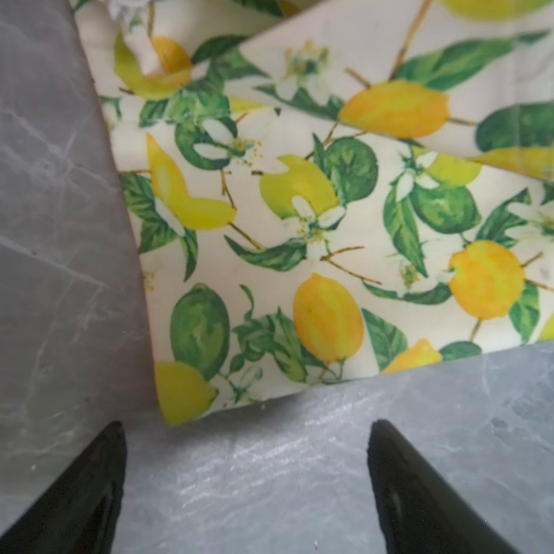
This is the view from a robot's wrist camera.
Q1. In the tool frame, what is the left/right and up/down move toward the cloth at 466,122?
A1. right 2.0 inches, then up 3.1 inches

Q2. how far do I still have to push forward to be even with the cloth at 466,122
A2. approx. 0.8 inches

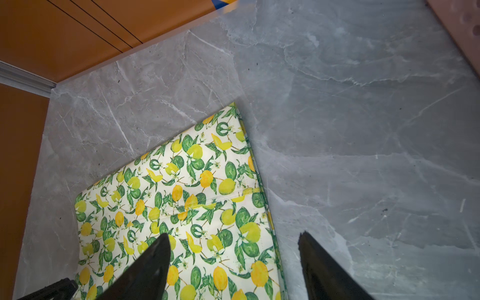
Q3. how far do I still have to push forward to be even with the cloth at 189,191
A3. approx. 5.4 inches

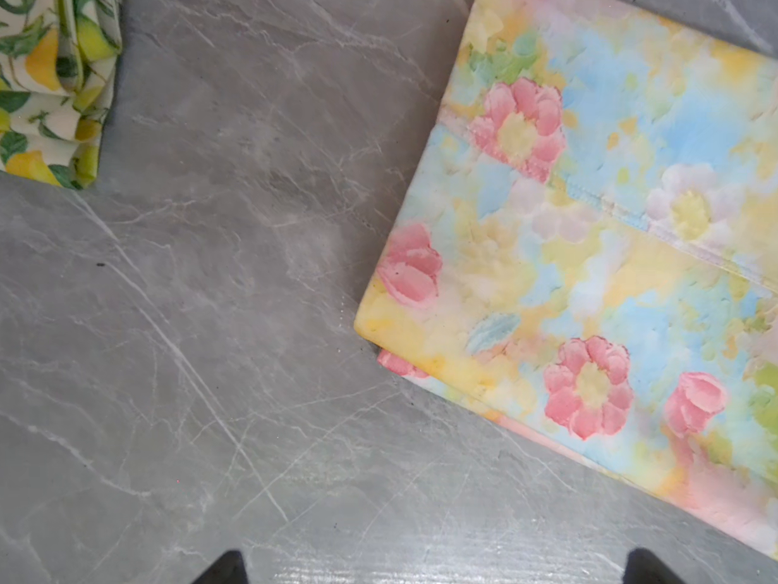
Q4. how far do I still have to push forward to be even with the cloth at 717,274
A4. approx. 5.5 inches

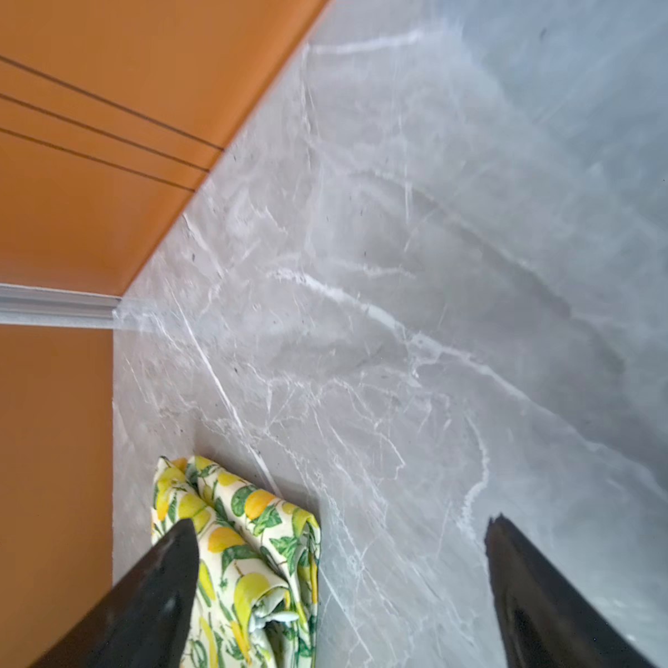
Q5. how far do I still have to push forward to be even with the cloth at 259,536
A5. approx. 3.1 inches

